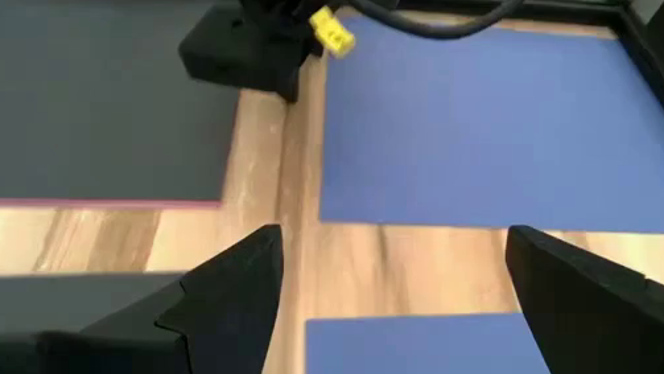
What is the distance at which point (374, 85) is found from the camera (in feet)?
1.16

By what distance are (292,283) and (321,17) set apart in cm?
15.9

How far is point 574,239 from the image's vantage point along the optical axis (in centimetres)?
27.9

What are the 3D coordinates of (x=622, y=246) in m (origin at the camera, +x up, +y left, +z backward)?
(-0.041, -0.197, -0.277)

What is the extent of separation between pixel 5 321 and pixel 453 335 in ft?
0.78

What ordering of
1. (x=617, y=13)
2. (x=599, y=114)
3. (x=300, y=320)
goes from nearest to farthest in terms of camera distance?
(x=300, y=320) < (x=599, y=114) < (x=617, y=13)

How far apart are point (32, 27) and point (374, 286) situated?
35.1 centimetres

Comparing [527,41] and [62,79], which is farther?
[527,41]

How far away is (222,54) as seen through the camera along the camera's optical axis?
243 millimetres

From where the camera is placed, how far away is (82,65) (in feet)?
1.13

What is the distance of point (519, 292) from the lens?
3.84 inches

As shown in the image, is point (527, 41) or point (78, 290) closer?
point (78, 290)

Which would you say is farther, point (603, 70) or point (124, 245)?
point (603, 70)

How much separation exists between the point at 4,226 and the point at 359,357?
0.22m

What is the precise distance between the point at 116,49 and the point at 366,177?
0.764 ft

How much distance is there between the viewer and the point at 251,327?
8.2 centimetres

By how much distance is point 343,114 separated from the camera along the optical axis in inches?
13.07

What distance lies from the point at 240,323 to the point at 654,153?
37.7 cm

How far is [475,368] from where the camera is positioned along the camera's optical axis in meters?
0.23

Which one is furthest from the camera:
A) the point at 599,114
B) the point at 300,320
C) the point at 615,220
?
the point at 599,114

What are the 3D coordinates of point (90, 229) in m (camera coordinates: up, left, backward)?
(-0.025, 0.144, -0.266)

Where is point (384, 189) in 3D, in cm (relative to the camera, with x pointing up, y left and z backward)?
(-0.2, -3.7, -29.4)

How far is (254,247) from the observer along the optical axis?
0.288 ft
